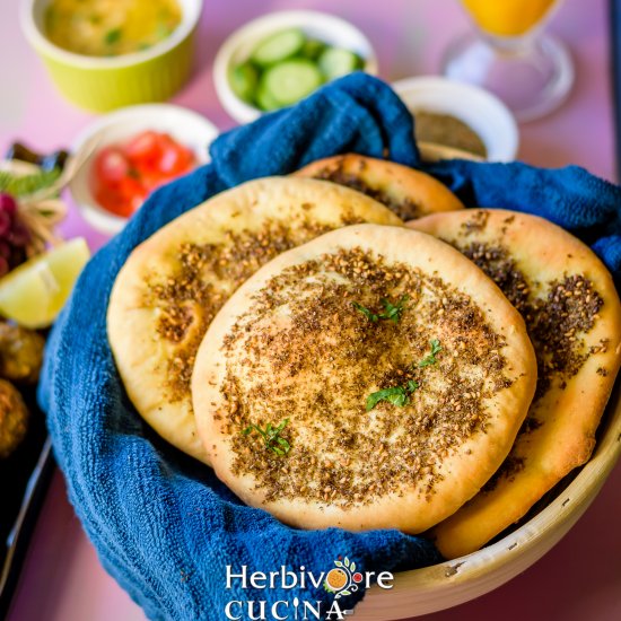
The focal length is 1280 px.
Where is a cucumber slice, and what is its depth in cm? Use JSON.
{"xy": [291, 80], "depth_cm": 76.2}
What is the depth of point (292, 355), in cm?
54.1
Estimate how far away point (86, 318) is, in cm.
58.0
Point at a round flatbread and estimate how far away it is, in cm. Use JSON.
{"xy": [361, 381], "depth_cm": 54.0}
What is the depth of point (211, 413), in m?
0.546
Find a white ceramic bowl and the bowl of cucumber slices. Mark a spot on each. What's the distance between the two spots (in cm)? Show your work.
White ceramic bowl: pixel (272, 26), depth ≈ 78.9 cm
Bowl of cucumber slices: pixel (286, 60), depth ≈ 77.5 cm
Gap in the image plane ≈ 2.5 cm
Depth gap = 78.9 − 77.5 = 1.4 cm
Total distance = √(gap in the image plane² + depth gap²) = √(2.5² + 1.4²) = 2.9 cm
